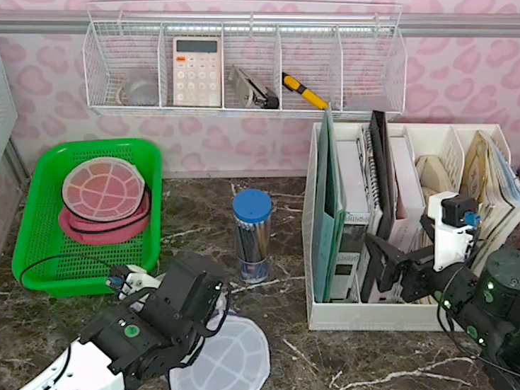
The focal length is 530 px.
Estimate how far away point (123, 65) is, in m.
1.016
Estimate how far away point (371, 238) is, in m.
0.701
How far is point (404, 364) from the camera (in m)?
0.936
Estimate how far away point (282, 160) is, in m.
1.245
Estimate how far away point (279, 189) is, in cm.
121.4
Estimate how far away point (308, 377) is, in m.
0.920
